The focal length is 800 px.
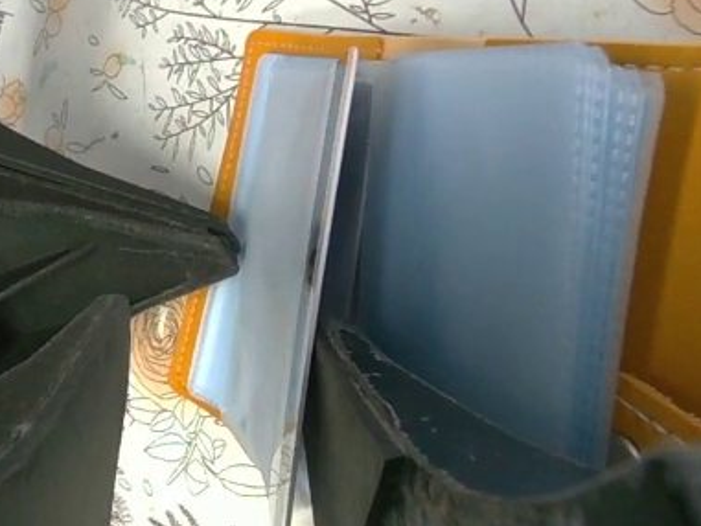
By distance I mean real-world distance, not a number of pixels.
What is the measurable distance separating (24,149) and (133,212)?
0.112 ft

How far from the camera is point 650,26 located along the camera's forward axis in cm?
16.3

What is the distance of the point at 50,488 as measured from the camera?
0.251 ft

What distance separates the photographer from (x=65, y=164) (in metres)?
0.196

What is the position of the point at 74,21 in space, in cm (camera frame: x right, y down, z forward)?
(-9.5, -8.3, 25.9)

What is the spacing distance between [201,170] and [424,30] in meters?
0.075

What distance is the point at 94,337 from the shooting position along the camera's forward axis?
11.3 centimetres

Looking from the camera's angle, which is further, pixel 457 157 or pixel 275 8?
pixel 275 8

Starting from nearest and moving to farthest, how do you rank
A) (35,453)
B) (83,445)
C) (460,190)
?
(35,453) → (83,445) → (460,190)

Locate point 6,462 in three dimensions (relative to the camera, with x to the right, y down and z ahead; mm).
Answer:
(-31, 18, 68)

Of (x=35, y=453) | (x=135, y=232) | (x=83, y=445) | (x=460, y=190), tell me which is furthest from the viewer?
(x=135, y=232)

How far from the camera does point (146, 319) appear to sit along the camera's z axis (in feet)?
0.773

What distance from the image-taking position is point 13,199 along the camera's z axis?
18.1 centimetres

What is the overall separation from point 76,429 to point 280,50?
5.40 inches

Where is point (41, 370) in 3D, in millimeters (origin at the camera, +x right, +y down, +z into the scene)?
(-40, 14, 98)

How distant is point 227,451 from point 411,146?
0.364ft

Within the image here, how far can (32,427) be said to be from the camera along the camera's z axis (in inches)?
3.16

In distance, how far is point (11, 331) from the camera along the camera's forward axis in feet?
0.692

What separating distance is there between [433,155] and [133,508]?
6.10 inches

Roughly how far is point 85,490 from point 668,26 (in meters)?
0.135

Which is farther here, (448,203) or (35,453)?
(448,203)

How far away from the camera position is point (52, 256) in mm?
195

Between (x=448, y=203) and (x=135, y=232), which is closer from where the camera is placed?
(x=448, y=203)
